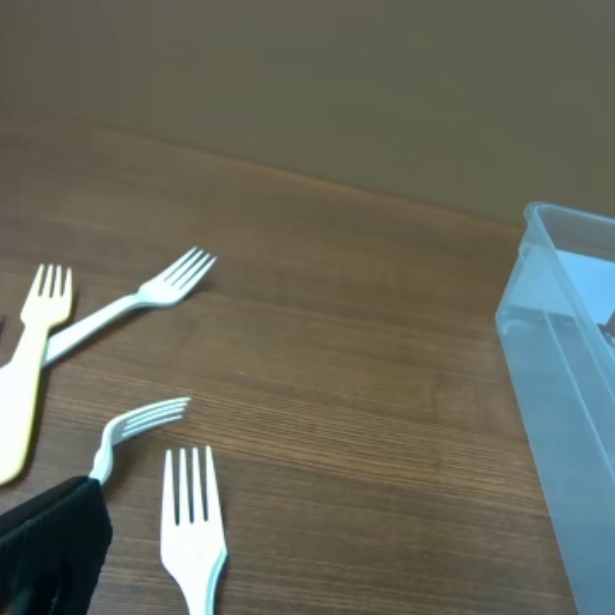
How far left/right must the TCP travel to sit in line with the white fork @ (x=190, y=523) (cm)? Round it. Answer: 8 cm to the left.
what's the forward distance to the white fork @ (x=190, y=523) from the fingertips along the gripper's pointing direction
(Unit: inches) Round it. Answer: 4 in.
